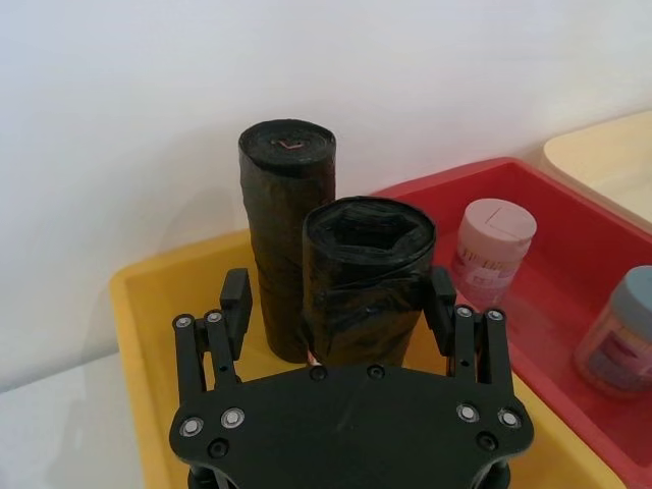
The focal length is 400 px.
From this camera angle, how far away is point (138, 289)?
26.4cm

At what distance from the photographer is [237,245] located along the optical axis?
28.5 cm

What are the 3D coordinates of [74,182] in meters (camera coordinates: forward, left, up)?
(0.220, 0.140, 0.031)

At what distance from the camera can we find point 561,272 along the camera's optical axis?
1.160ft

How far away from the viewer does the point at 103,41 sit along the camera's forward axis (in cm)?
19.6

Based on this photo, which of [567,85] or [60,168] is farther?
[567,85]

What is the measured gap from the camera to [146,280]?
265 millimetres

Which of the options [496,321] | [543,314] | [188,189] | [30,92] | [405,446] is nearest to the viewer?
[405,446]

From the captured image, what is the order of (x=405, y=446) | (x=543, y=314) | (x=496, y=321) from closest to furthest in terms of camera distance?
(x=405, y=446) < (x=496, y=321) < (x=543, y=314)

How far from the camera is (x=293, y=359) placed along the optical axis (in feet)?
0.92

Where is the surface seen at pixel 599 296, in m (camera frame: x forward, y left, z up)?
(0.327, -0.223, -0.048)

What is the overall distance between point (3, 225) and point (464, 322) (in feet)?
0.78

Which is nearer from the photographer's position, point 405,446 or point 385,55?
point 405,446

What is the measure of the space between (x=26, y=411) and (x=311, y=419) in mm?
256

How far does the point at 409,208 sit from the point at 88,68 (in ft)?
0.57

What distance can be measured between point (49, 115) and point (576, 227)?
1.231 ft

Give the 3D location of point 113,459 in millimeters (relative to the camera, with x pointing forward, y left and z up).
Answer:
(241, 130, -134)

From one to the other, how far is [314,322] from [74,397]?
0.21 metres

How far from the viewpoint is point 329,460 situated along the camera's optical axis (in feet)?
0.31

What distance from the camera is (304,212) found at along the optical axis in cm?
18.7

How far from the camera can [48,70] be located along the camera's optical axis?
190 millimetres

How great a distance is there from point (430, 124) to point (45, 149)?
273 mm

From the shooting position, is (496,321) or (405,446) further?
(496,321)
